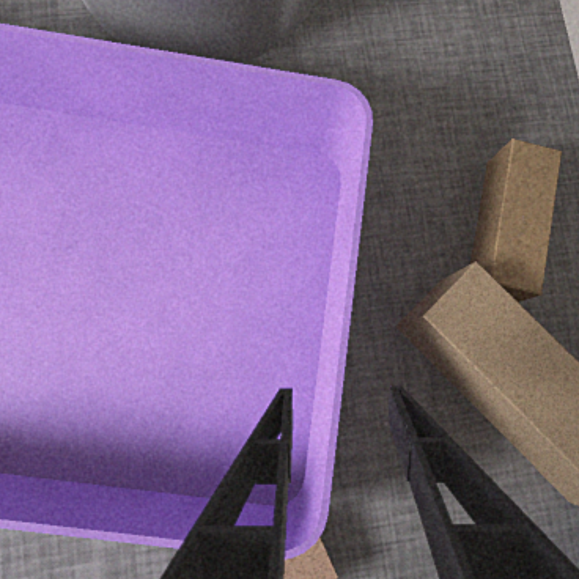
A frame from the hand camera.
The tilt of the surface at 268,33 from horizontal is 86°.
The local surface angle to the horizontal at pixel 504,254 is 2°.
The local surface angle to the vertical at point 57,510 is 0°.
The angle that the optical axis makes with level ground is 79°.
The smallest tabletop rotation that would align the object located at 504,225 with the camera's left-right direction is 77°.
